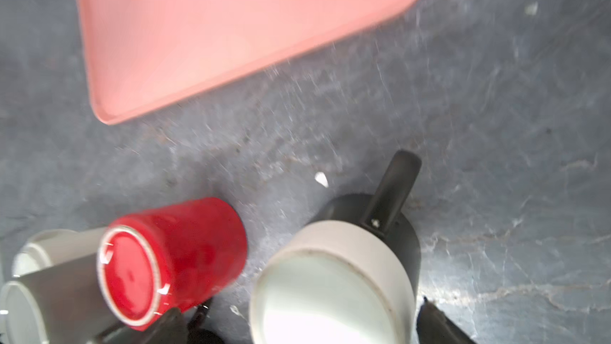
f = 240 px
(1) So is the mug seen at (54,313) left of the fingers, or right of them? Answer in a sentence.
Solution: Horizontally, the mug seen at (54,313) is offset from the gripper to the left.
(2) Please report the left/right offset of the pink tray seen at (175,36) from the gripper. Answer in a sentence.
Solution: Compared with the fingertips, the pink tray sits off to the side by 5.0 inches left.
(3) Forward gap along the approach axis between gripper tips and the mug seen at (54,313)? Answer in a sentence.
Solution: The remaining forward travel before the fingers are even with the mug seen at (54,313) is 2.4 inches.
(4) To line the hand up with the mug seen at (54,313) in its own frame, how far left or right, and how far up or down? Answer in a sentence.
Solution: To line the gripper up with the mug seen at (54,313) in its own frame, it should move 7.2 inches left and 3.0 inches down.
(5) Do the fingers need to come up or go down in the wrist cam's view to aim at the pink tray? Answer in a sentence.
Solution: Pointing the TCP at the pink tray means moving it in the image up.
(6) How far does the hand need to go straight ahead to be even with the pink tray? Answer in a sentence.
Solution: Ignoring sideways offset, the pink tray is ahead of the fingertips along the approach axis by 9.0 inches.
